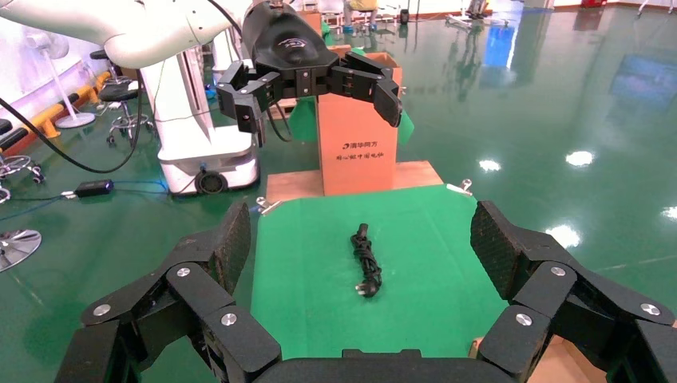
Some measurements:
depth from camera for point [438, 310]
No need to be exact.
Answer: about 66cm
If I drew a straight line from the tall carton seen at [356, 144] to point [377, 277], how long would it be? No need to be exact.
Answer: about 36cm
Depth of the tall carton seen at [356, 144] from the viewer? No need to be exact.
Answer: about 91cm
